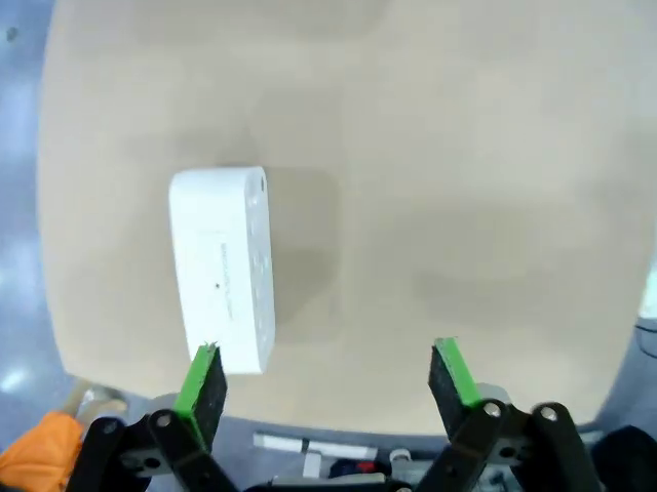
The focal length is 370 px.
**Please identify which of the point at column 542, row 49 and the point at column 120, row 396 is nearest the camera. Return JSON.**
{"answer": "point at column 542, row 49"}

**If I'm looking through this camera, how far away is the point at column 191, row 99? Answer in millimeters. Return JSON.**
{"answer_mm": 252}

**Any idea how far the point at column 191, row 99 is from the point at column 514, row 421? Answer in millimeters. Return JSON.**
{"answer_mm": 278}

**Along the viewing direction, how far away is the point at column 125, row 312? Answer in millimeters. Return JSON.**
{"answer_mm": 296}

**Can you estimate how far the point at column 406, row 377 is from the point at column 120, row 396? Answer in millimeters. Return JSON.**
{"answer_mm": 1526}

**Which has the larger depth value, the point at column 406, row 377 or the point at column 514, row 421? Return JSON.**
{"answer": "point at column 406, row 377"}

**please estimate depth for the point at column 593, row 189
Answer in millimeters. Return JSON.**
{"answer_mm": 250}

